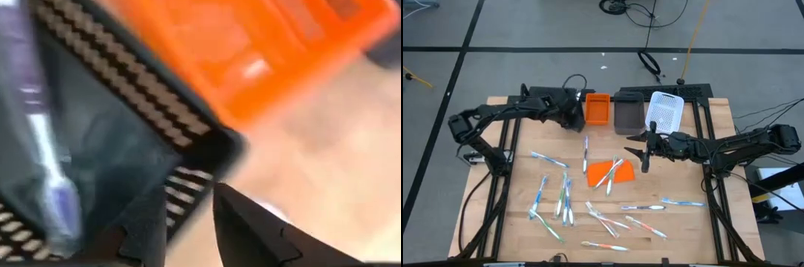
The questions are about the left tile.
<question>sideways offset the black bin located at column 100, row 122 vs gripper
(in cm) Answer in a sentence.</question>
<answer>The arm's lateral step to align the jaws with the black bin located at column 100, row 122 is 4.4 centimetres left.</answer>
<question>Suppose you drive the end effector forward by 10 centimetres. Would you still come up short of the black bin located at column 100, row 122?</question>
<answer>no</answer>
